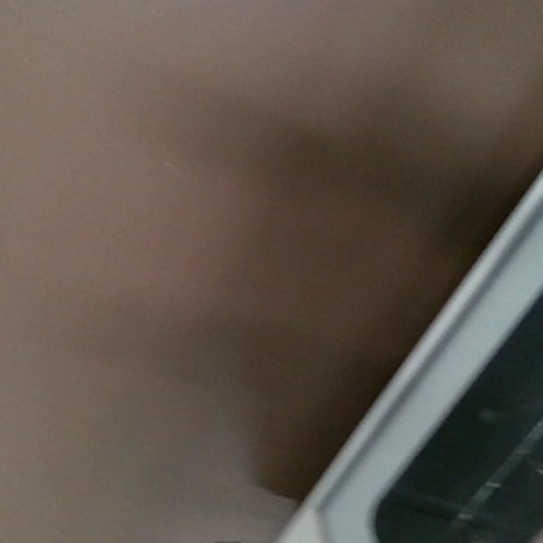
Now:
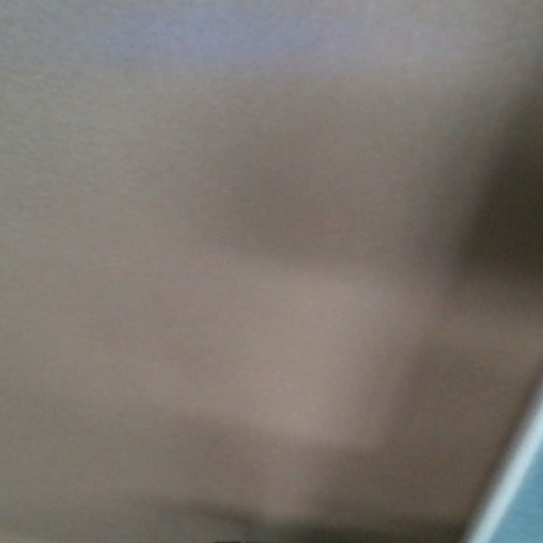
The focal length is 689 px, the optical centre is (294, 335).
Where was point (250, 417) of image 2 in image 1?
[64, 46]
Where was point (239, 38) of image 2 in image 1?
out of view
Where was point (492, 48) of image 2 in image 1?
out of view
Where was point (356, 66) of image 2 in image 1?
out of view
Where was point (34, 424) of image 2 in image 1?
out of view
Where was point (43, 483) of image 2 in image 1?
out of view
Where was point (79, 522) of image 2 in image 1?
out of view
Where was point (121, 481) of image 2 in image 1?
out of view
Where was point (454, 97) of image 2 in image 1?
out of view
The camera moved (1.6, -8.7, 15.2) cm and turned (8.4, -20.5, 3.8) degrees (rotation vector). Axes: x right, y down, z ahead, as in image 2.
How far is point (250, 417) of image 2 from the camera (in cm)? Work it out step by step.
In image 1: (64, 46)
Lens distortion: small
With the camera's turn undone = (64, 46) rotated by (-8.4, 20.5, -3.8) degrees = (310, 178)
Disparity in y = 178 - 417 = -239 px
Pixels from centre = 178 - 335 = -157 px
Depth = (focal length × move down - pixels from centre × move ahead) / disparity = (689 × (-8.7) - (-157) × 15.2) / (-239) = (-5994.3 - (-2386.4)) / (-239) = -3607.9 / (-239) = 15.1 cm
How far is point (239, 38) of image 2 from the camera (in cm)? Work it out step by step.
In image 1: out of view, so can't triangulate
Depth ≈ 11.7 cm
